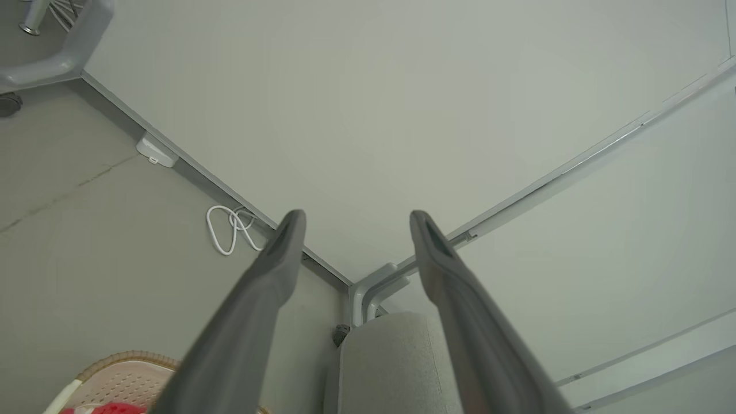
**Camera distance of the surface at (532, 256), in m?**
0.916 m.

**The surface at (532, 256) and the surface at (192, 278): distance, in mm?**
979 mm.

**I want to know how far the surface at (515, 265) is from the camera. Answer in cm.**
93.5 cm.

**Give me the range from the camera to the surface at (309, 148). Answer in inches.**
27.8 in.

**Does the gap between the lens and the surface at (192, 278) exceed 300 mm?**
Yes.

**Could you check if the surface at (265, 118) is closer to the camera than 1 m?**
Yes.

